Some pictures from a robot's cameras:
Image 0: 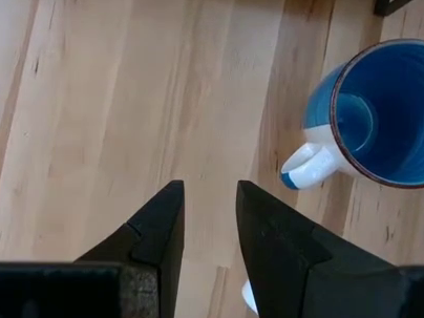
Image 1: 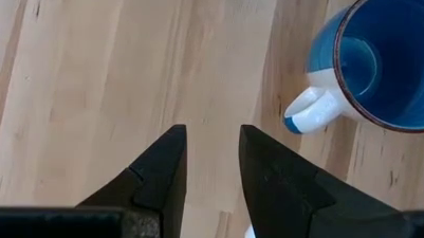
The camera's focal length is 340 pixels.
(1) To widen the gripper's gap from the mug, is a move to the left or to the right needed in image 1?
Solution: left
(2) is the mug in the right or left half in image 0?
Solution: right
